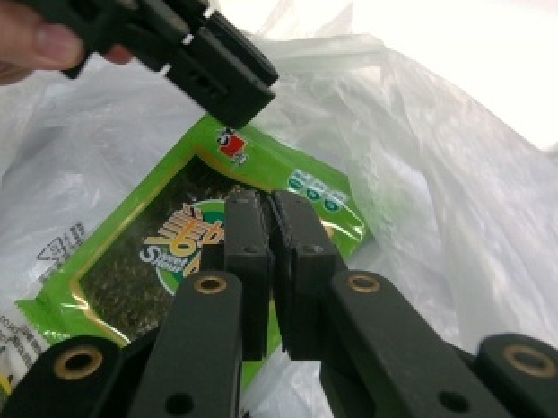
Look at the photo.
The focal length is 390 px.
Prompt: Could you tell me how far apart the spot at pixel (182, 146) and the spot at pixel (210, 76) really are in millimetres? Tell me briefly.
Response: Straight line: 61mm.

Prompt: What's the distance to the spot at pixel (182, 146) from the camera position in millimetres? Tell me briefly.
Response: 201mm from the camera.

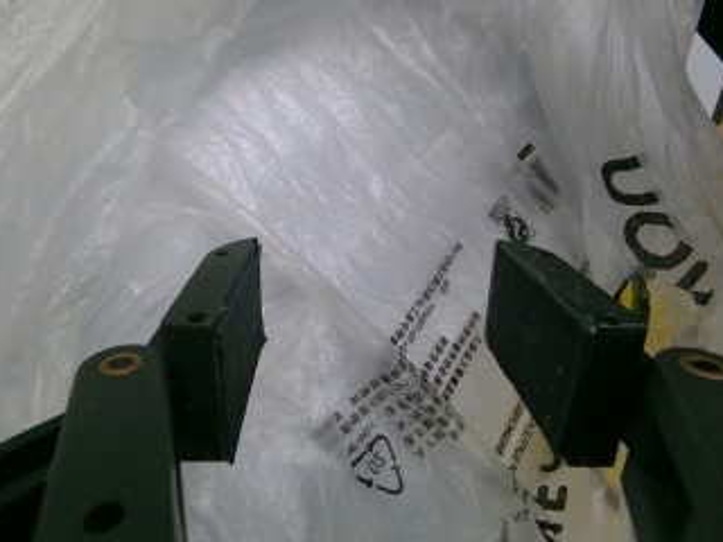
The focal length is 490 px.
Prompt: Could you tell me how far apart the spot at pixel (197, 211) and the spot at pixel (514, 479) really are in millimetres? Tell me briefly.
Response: Straight line: 131mm.

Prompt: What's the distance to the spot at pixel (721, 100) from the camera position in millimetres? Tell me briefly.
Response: 401mm from the camera.

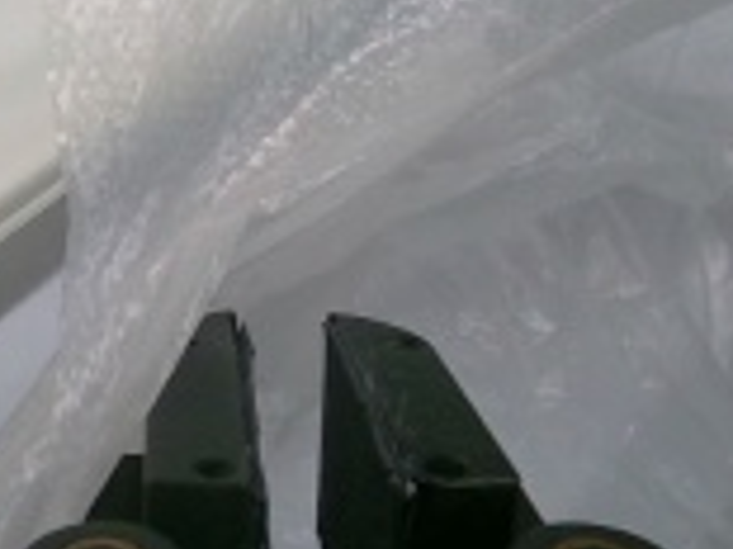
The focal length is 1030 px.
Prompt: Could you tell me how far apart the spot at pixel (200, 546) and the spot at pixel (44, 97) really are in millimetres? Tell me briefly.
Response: Straight line: 121mm.

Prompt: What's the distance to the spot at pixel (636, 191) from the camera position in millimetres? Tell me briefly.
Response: 228mm from the camera.

